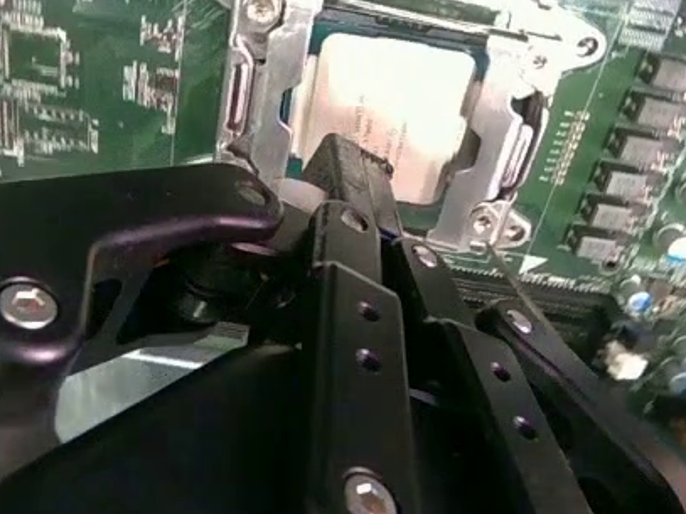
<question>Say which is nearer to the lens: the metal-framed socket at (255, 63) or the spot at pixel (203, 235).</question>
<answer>The spot at pixel (203, 235)</answer>
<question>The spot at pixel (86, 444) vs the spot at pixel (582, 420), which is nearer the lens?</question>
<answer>The spot at pixel (86, 444)</answer>
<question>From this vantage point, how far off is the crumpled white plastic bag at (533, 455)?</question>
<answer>I can't tell, because I don't see any crumpled white plastic bag.</answer>
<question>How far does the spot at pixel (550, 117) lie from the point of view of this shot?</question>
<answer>18.1 cm</answer>
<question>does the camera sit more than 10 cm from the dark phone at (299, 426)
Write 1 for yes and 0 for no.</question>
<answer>I don't see a dark phone.</answer>
